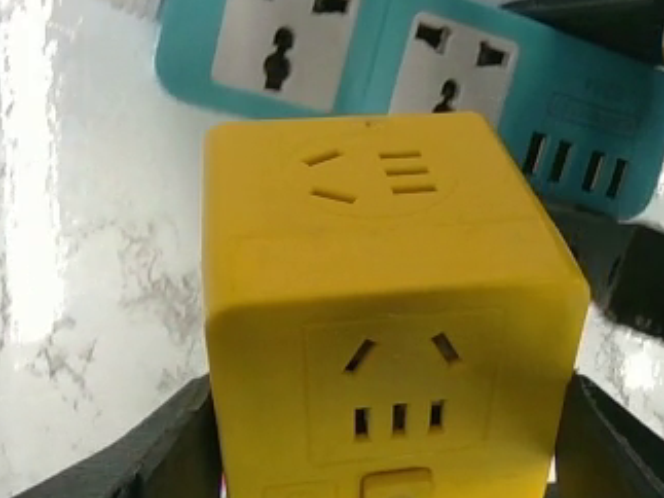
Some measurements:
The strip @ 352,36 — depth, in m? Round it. 0.22 metres
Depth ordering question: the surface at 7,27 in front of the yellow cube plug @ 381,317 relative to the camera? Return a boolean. False
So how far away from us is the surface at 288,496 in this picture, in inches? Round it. 5 inches
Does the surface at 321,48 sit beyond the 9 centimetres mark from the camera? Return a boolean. True
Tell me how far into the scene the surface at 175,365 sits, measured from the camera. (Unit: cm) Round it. 28 centimetres
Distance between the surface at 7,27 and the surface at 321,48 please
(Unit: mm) 94 millimetres
